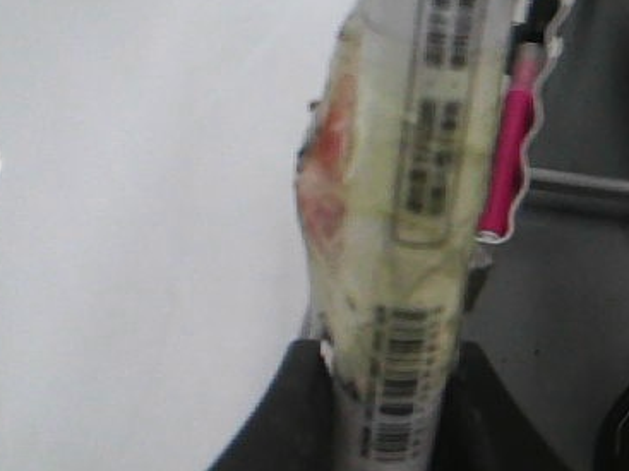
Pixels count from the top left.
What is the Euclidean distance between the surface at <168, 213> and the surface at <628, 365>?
about 93.9 centimetres
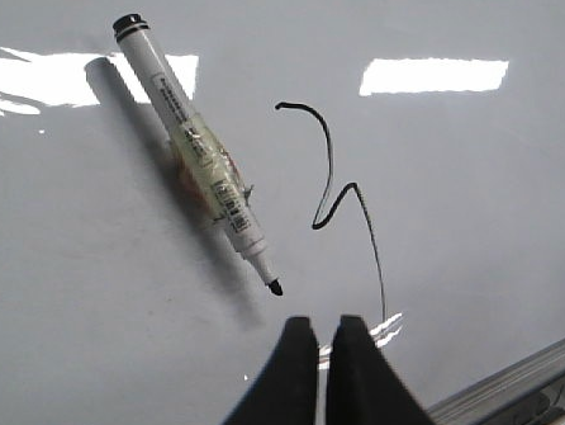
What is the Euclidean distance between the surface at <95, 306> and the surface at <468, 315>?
about 21.6 centimetres
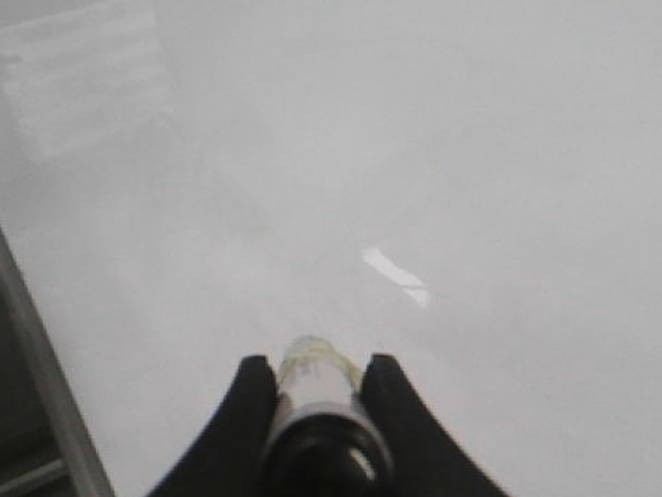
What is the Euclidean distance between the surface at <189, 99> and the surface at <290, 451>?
about 35.7 centimetres
